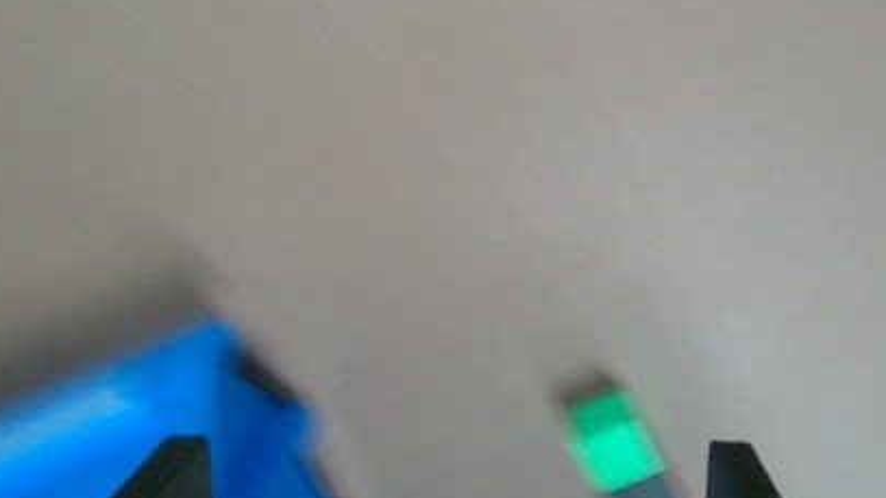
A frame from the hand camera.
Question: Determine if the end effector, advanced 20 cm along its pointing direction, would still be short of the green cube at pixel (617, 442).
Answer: yes

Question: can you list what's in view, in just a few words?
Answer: blue object, green block, dark gripper tips

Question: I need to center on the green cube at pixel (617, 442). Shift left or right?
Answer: right

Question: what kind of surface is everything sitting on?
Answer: it's a plain, smooth-looking greyish-beige surface.

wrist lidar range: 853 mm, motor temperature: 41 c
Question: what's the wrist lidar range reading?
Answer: the wrist lidar range reads 853 mm.

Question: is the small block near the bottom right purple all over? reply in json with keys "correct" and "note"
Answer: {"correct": false, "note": "the small block is green, not purple"}

